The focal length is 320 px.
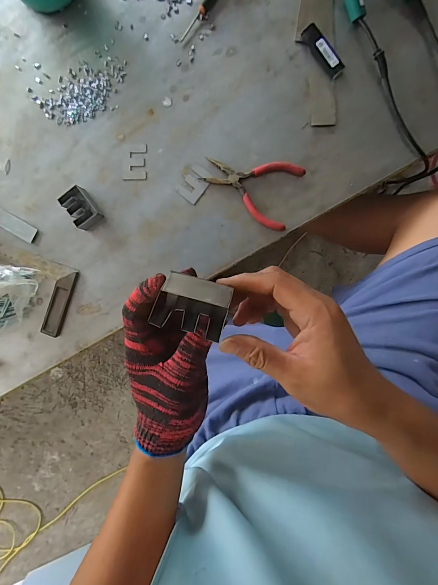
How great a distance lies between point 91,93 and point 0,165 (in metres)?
0.18

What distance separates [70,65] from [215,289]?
0.48 meters

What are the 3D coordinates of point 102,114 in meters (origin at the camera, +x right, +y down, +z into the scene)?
(-0.180, -0.276, 0.497)

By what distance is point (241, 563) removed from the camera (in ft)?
0.81

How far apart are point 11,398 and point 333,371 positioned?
150.1 cm

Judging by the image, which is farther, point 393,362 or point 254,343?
point 393,362

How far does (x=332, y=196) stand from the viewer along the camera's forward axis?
1.598 ft

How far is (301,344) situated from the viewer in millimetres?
240

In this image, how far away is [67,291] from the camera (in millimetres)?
511

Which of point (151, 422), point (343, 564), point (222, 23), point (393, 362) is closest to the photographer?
point (343, 564)

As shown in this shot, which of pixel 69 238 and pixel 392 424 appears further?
pixel 69 238

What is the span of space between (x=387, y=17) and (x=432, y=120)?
160 mm

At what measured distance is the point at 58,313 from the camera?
516 mm

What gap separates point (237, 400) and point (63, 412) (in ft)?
3.78

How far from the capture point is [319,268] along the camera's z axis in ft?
4.05

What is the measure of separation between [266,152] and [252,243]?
13.9 centimetres

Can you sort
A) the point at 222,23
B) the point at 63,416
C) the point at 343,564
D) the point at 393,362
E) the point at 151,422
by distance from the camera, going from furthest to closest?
the point at 63,416 > the point at 222,23 > the point at 393,362 > the point at 151,422 > the point at 343,564

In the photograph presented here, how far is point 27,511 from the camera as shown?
137.1 cm

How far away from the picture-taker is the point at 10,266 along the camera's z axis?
49.8 cm

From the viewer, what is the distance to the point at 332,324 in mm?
224

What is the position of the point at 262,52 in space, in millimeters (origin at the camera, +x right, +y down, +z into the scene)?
(64, -358, 478)

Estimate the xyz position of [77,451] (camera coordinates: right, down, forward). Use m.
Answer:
(-0.582, 0.654, 1.322)
